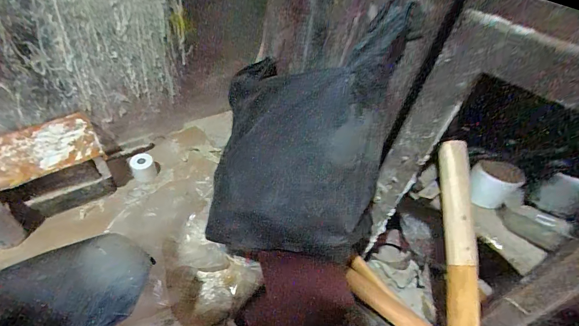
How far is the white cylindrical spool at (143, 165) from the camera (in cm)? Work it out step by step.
Endpoints: (143, 152), (143, 182)
Physical size ≈ 8.3 cm
Apparent size = 182 − 152 = 30 px
Focal length ≈ 320 px
Distance = focal length × physical size / apparent size = 320 × 8.3 / 30 = 88.5 cm
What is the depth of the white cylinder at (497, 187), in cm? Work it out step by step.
Endpoints: (470, 181), (525, 181)
Physical size ≈ 8.5 cm
Apparent size = 525 − 470 = 55 px
Distance = focal length × physical size / apparent size = 320 × 8.5 / 55 = 49.5 cm
